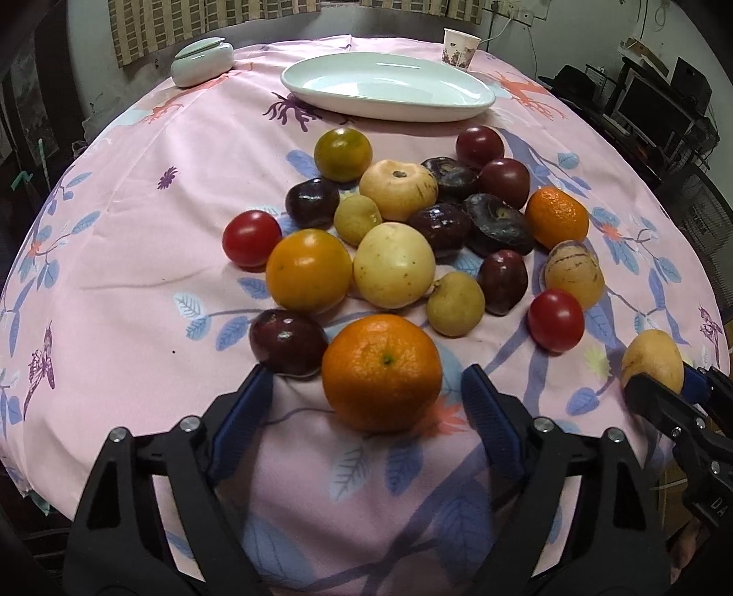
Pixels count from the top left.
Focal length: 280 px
What depth does the camera see the white oval plate located at (389, 87) at? No need to be exact. Spell it out.

Eleven inches.

Is the dark plum located at (286, 341) more remote from the camera than the spot at pixel (224, 452)?

Yes.

Tell me how far into the scene the big orange located at (382, 372) sits, measured from the camera. No need to be exact. Spell it out.

Three inches.

